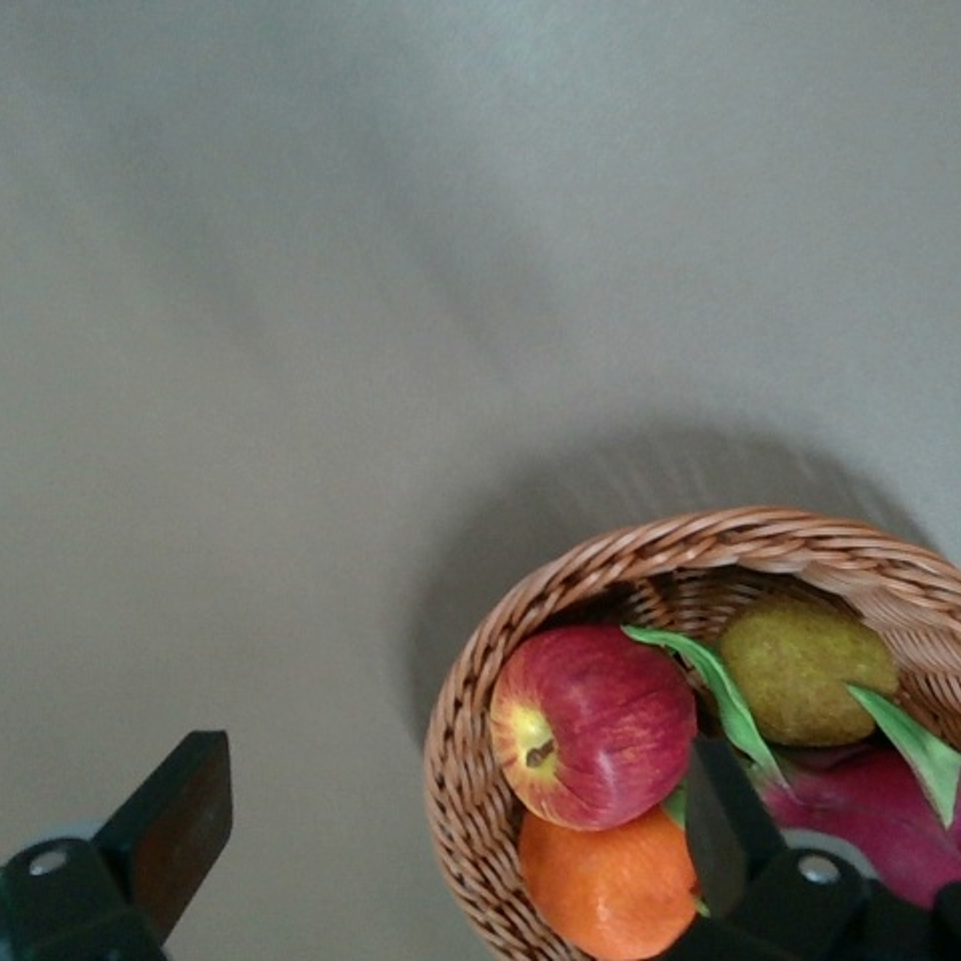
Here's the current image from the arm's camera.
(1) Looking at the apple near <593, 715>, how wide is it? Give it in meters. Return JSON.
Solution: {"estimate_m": 0.074}
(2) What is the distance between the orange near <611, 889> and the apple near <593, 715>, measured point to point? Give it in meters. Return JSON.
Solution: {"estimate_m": 0.082}
